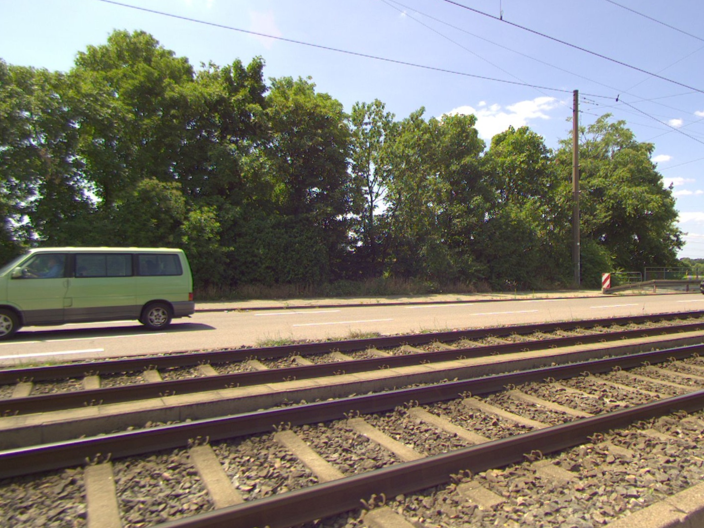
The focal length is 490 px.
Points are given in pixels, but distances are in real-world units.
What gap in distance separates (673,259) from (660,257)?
9.25ft

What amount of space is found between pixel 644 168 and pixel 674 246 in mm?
12621

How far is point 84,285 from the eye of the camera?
10.8 meters

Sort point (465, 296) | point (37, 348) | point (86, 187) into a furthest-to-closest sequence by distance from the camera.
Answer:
point (86, 187) → point (465, 296) → point (37, 348)

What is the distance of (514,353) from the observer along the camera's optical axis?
657 centimetres

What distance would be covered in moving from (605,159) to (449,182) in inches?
498

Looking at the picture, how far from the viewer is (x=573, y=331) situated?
9.69m

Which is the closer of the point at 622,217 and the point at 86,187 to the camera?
the point at 86,187

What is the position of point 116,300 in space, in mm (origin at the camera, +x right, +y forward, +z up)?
(-5241, 11112, -792)

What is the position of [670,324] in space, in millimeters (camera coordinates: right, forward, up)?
(6738, 9953, -1226)

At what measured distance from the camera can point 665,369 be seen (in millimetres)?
6272

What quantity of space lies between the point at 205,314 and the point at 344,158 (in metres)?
16.3

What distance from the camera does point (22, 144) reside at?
1876cm

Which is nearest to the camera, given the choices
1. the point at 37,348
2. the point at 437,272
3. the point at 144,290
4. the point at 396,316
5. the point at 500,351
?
the point at 500,351

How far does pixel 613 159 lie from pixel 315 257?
23.4 metres

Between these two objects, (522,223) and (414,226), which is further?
(414,226)

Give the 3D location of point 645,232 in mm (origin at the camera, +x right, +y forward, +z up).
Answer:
(20155, 32281, 2048)

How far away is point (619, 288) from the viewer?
27.3 meters

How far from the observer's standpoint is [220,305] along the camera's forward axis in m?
12.2

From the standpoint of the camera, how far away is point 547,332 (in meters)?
9.47

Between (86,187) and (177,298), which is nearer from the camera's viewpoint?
(177,298)

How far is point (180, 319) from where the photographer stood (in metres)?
13.2

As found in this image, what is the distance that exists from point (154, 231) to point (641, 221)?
36.5m
